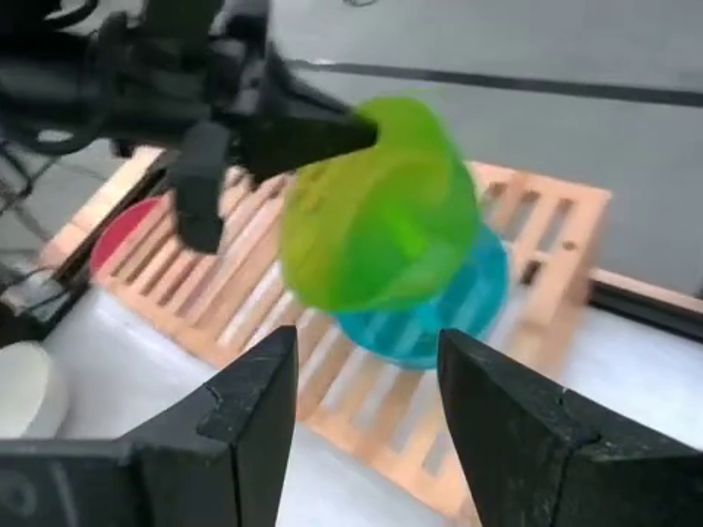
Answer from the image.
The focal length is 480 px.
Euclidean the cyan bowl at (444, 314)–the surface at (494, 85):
77 in
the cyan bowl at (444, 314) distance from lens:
13 in
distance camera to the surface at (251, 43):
10 in
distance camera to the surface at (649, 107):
67 in
